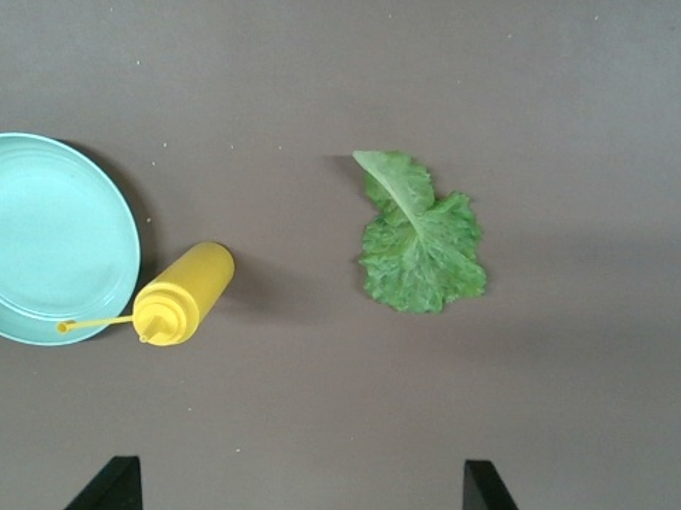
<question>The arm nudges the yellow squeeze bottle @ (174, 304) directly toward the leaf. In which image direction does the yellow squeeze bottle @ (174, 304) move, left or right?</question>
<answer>Right</answer>
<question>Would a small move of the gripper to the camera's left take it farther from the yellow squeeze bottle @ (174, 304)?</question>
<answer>No</answer>
